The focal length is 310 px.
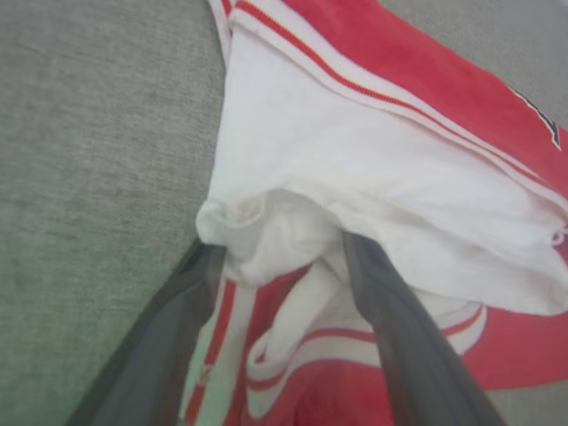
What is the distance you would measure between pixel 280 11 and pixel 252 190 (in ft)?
0.246

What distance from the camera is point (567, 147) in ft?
0.642

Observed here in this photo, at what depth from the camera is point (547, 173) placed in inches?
7.26

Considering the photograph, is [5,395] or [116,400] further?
[5,395]

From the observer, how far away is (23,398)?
0.274ft

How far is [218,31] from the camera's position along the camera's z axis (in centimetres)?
12.3

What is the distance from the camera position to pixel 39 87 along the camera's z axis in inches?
3.75

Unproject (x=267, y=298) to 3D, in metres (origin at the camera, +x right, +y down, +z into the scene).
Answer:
(-0.005, 0.028, 0.105)

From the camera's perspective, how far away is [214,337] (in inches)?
3.87

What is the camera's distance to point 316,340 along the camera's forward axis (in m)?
0.106

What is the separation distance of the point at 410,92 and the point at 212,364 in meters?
0.141

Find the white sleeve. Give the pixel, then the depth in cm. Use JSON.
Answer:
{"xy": [339, 146], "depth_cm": 12.6}

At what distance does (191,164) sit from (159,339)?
6.0 centimetres

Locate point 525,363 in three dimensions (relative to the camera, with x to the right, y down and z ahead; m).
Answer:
(0.131, 0.082, 0.161)

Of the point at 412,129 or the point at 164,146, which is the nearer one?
the point at 164,146

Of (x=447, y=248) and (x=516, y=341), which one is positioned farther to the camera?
(x=516, y=341)

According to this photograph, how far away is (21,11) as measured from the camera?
0.097 m
